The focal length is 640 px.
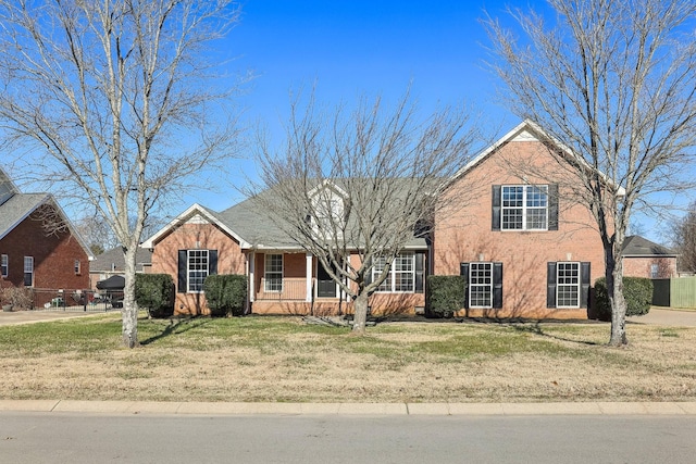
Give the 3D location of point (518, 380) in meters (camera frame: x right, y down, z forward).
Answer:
(2.64, 2.32, 9.98)

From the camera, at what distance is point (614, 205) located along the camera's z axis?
13.4 metres

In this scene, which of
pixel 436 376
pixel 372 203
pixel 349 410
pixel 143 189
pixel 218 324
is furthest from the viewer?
pixel 218 324

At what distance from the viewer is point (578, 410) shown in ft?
27.0

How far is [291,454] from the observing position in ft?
20.8

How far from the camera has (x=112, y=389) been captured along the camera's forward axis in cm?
945

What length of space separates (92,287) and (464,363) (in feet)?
149

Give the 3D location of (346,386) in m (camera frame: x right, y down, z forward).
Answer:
(-0.02, 2.31, 9.62)

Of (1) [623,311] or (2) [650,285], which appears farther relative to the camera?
(2) [650,285]

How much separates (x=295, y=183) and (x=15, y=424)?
992 cm

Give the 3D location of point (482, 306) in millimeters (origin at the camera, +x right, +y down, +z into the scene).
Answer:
(4902, 2739, 23453)

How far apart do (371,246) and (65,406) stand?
30.4 ft

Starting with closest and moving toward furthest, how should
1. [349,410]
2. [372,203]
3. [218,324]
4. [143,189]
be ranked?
[349,410]
[143,189]
[372,203]
[218,324]

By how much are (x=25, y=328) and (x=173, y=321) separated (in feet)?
14.7

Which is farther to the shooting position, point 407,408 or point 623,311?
point 623,311

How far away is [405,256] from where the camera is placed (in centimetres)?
2508

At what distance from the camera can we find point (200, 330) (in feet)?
59.2

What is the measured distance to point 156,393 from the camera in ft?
30.0

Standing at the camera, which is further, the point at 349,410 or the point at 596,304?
the point at 596,304

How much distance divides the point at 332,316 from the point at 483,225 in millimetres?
6566

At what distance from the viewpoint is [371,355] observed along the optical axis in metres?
12.9

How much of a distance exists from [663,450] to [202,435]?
483 centimetres

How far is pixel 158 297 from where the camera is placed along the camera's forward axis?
22547 millimetres
